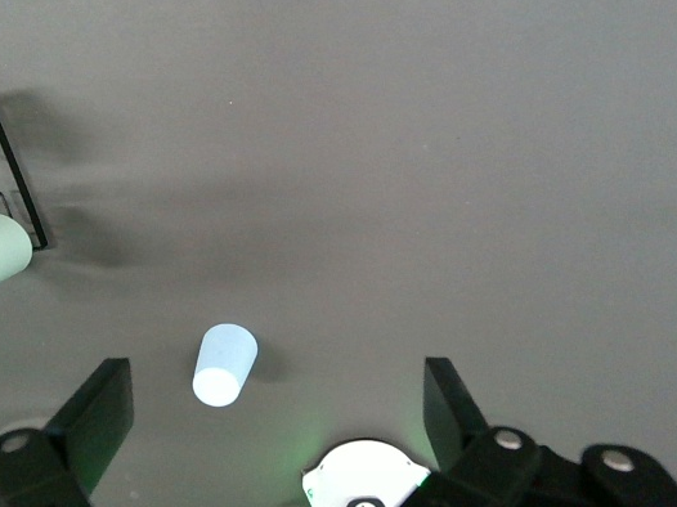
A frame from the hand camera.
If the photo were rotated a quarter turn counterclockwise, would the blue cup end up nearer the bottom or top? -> Bottom.
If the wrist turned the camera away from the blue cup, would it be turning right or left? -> Right.
